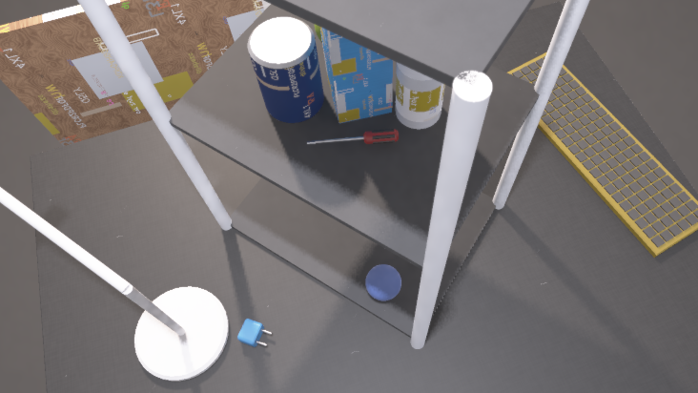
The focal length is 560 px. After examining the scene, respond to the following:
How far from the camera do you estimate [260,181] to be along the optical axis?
3.350ft

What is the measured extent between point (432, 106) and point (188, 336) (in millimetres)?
534

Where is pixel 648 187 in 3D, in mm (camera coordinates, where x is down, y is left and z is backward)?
(-16, -520, -963)

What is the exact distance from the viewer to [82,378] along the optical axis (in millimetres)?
891

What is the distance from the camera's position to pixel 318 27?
2.309 ft

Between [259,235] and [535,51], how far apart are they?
665 millimetres

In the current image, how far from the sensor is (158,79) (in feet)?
4.00

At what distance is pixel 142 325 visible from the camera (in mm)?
905

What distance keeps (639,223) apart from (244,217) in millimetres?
671

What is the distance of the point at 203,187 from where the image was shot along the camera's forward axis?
853 mm

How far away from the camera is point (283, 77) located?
0.61 m

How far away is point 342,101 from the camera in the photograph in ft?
2.14

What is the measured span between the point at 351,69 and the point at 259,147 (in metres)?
0.15

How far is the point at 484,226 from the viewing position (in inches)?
38.04

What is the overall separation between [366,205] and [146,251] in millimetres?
512

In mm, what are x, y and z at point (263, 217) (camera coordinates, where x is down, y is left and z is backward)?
(37, 149, -988)

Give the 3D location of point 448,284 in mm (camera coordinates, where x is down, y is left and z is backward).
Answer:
(143, -161, -913)
